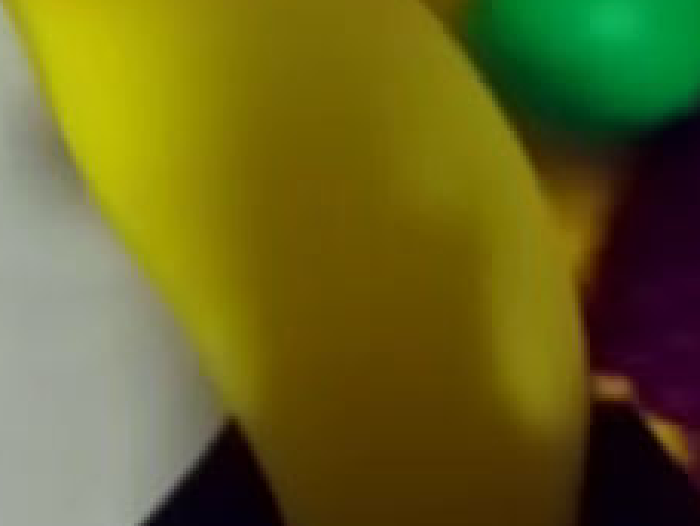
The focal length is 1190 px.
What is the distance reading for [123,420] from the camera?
33.5 cm

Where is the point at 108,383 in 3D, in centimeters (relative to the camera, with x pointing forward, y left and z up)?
(33.3, 6.9, -3.5)

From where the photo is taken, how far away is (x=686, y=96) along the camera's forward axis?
0.272m

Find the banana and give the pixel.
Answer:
[304, 206]

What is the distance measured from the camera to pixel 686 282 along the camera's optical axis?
0.281 meters

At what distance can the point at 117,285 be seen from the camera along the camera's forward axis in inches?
12.88

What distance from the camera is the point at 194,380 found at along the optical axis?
1.092ft

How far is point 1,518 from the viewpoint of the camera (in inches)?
13.47

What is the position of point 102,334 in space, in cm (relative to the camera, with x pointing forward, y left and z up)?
(33.0, 7.0, -2.1)

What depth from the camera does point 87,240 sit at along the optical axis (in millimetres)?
325

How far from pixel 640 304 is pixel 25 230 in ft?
0.549

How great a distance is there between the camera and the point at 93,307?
32.9cm
